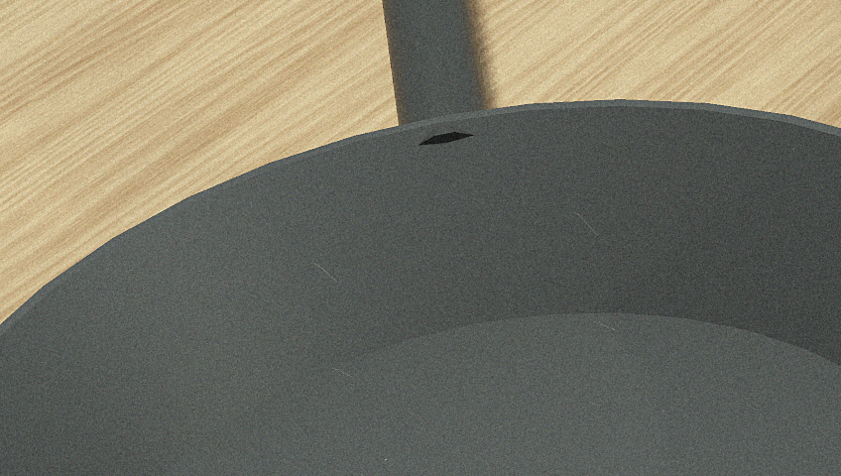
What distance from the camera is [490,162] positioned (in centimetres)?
56.8

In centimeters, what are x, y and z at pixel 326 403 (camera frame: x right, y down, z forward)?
(-2.1, 3.7, 55.4)

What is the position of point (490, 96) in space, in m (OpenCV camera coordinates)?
(0.019, -0.038, 0.667)

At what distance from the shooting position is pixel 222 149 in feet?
2.193

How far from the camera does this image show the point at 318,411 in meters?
0.552

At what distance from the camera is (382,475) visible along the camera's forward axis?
52.9 centimetres

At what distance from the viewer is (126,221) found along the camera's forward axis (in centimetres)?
64.5

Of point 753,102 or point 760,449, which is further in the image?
point 753,102

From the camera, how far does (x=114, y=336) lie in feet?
1.782

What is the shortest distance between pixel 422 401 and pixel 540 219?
5.2cm

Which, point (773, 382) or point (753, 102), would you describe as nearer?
point (773, 382)

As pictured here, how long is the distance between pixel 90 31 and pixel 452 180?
21.0cm

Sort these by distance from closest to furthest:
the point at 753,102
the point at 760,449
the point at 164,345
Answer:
the point at 760,449
the point at 164,345
the point at 753,102

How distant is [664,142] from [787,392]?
66mm

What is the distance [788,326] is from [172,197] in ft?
0.608

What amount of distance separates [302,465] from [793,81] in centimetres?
18.9

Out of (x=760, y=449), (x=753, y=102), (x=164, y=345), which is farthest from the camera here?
(x=753, y=102)

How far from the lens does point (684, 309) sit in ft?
1.831

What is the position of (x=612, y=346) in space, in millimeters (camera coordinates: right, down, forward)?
(43, 24, 554)

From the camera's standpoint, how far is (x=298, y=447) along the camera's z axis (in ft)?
1.779

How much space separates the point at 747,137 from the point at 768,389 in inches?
2.28

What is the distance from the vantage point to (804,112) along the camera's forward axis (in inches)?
24.88

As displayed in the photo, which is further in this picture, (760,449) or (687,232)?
(687,232)
